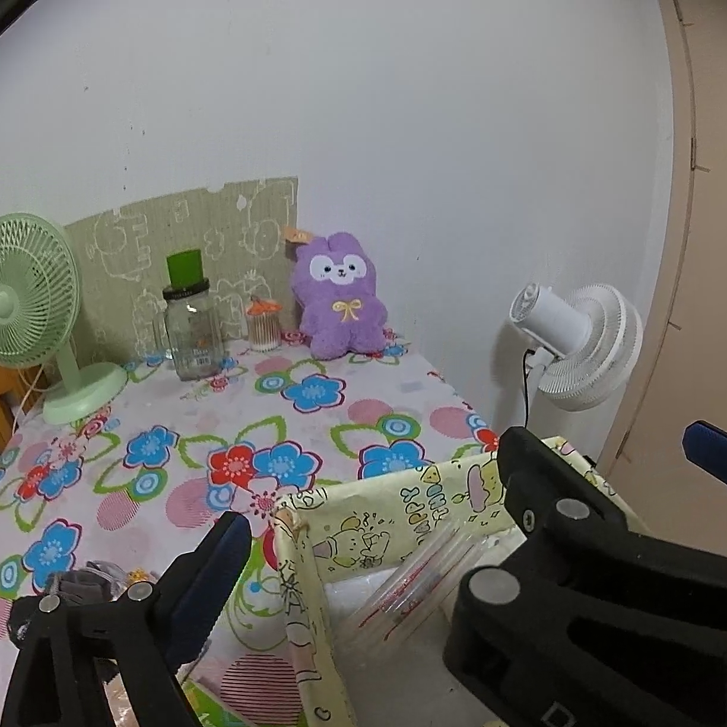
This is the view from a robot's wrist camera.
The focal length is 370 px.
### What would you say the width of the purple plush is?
About 0.118 m.

